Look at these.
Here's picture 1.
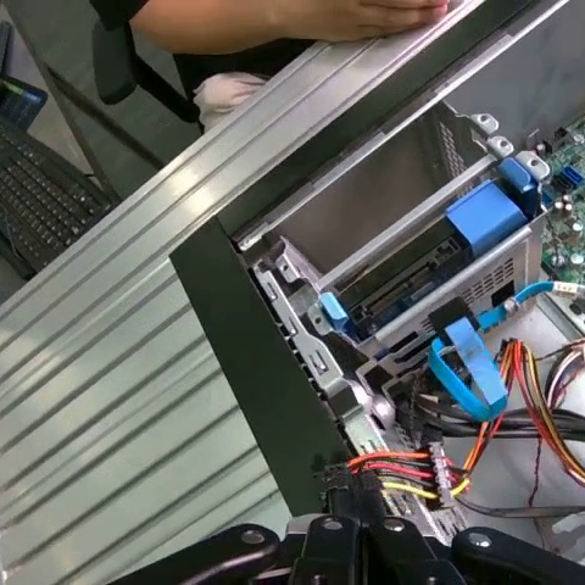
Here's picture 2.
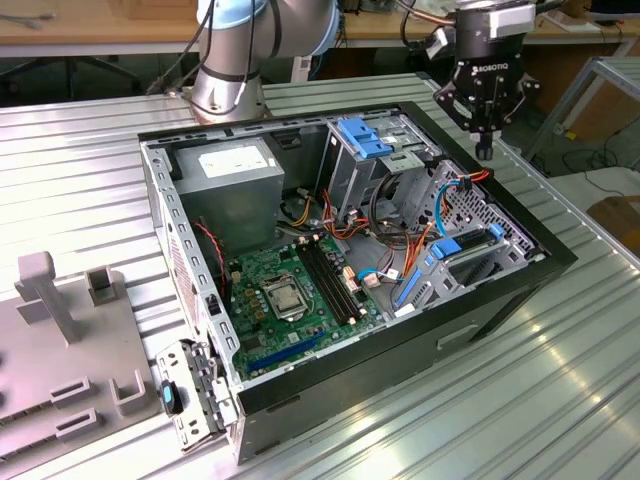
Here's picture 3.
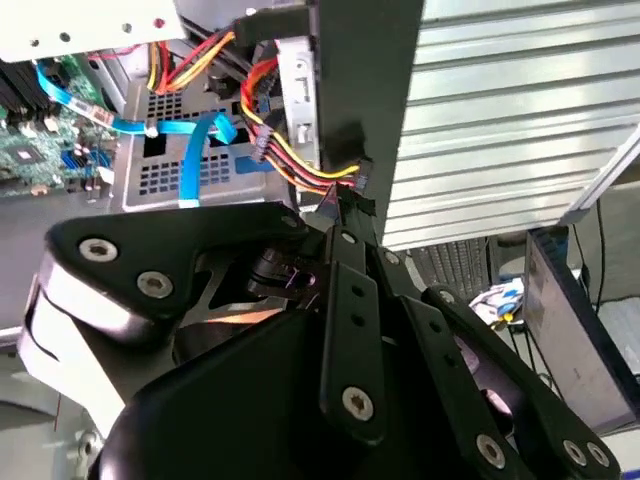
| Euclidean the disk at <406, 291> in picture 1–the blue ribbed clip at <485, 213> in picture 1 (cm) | 5.2 |
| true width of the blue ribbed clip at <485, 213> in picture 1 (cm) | 2.7 |
